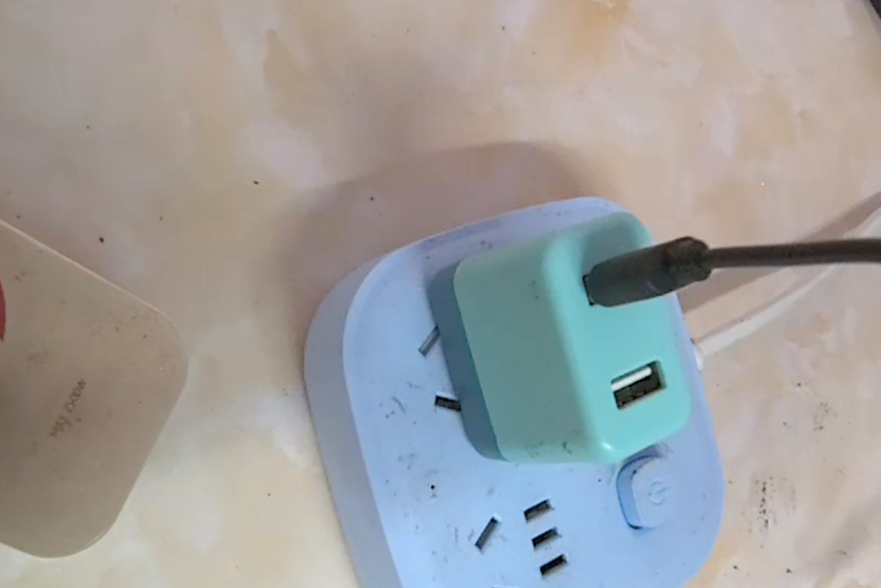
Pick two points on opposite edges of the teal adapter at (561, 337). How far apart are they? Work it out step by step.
Physical span ~ 3.9 cm
Edges: (533, 237), (598, 463)
Span in pixels = sqrt((598 - 533)**2 + (463 - 237)**2) = 235 px
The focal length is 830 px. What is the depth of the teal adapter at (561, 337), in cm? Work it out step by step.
Depth = focal length * physical span / span in pixels = 830 * 3.9 / 235 = 13.8 cm
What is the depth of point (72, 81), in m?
0.179
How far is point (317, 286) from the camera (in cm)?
20.2
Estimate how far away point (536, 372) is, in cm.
15.2
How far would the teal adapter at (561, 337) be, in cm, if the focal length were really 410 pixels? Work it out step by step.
Depth = focal length * physical span / span in pixels = 410 * 3.9 / 235 = 6.8 cm
